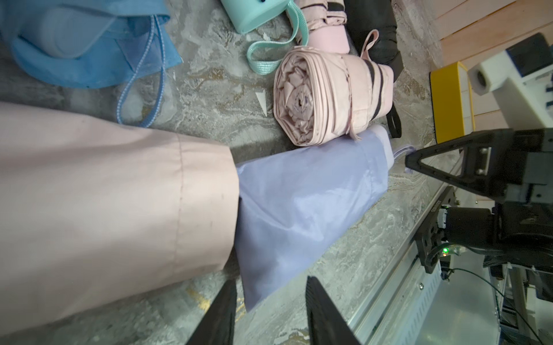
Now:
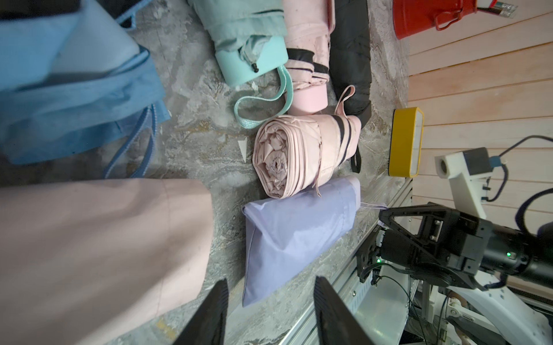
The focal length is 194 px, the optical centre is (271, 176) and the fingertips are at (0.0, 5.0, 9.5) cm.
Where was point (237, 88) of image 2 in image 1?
[247, 37]
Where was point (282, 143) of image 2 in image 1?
[303, 75]
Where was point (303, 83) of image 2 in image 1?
[318, 21]
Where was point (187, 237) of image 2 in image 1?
[205, 181]
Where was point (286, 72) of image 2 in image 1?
[296, 7]
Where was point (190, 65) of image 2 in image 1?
[197, 13]
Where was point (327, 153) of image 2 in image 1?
[358, 90]
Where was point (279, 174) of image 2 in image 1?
[304, 113]
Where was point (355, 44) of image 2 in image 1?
out of view
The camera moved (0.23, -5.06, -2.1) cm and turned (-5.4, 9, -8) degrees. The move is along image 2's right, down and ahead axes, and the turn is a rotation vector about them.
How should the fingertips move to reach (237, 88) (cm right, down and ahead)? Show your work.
Match in image 1: (247, 37)
Lens distortion: small
Corrected for the turn = (247, 37) rotated by (5.4, -9, 8) degrees = (235, -1)
Parallax in y = -1 - 88 = -89 px
Pixels from centre = -1 - 176 = -177 px
Depth = (focal length * move down - pixels from centre * move ahead) / parallax = (194 * (-5.06) - (-177) * (-2.1)) / (-89) = (-981.64 - 371.7) / (-89) = -1353.34 / (-89) = 15.2 cm
Right of the camera ≈ -2.7 cm
Down from the camera ≈ -6.5 cm
From the fingertips = (right, down, depth) - fingertips = (-2.7, -6.5, 15.2) - (0.0, 5.0, 9.5) = (-2.7, -11.5, 5.7) cm
Between the fingers? no
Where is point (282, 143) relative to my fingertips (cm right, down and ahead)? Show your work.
Match in image 1: (303, 75)
Lens distortion: small
Corrected for the turn = (303, 75) rotated by (5.4, -9, 8) degrees = (289, 56)
Parallax in y = 56 - 143 = -87 px
Pixels from centre = 56 - 176 = -120 px
Depth = (focal length * move down - pixels from centre * move ahead) / parallax = (194 * (-5.06) - (-120) * (-2.1)) / (-87) = (-981.64 - 252) / (-87) = -1233.64 / (-87) = 14.2 cm
Right of the camera = (x - centre x) * depth / focal length = (282 - 271) * 14.2 / 194 = 0.8 cm
Down from the camera = (y - centre y) * depth / focal length = (143 - 176) * 14.2 / 194 = -2.4 cm
From the fingertips = (right, down, depth) - fingertips = (0.8, -2.4, 14.2) - (0.0, 5.0, 9.5) = (0.8, -7.4, 4.7) cm
Between the fingers? no
